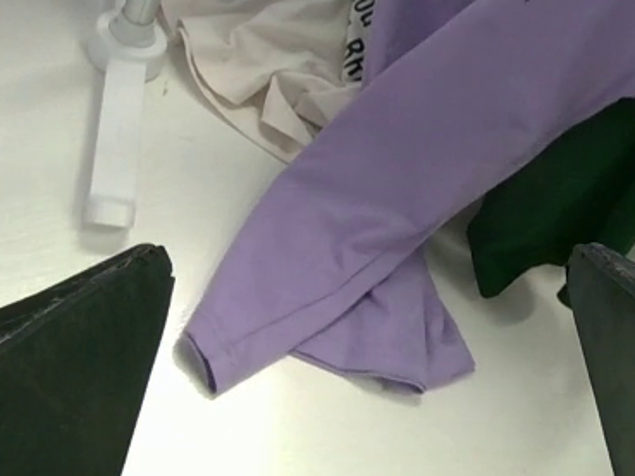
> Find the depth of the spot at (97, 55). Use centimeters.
53.7
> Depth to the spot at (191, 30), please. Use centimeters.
57.3
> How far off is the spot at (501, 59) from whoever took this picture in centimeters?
43.2
